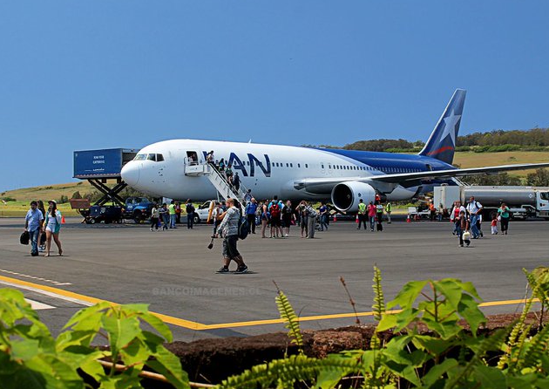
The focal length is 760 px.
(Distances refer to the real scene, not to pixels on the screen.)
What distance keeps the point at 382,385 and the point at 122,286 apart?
1112 centimetres

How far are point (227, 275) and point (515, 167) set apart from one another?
37901 mm

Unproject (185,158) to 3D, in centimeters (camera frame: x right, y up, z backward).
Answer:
(-474, 192, -4063)

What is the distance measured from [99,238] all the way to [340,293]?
18.1 metres

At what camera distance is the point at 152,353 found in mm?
1619

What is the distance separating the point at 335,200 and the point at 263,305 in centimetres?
3540

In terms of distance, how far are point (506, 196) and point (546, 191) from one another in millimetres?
2937

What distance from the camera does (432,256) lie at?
19.6m

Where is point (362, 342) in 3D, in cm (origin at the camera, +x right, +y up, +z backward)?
(37, -62, -323)

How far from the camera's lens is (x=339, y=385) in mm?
2533

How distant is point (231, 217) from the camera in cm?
1625

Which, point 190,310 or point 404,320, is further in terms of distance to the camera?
point 190,310

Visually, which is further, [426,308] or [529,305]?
[529,305]

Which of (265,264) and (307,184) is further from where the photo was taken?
(307,184)

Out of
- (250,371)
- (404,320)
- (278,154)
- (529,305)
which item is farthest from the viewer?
(278,154)

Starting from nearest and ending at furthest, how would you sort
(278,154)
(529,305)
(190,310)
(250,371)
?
1. (250,371)
2. (529,305)
3. (190,310)
4. (278,154)

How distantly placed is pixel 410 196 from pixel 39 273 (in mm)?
42802

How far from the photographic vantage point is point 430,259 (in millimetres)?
18724

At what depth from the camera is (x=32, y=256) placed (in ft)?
64.7

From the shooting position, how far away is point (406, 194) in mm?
54084

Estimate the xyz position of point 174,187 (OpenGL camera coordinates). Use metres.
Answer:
(-5.28, 0.39, -40.46)

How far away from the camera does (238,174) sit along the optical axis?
42611 mm

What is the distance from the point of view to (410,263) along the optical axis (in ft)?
57.0
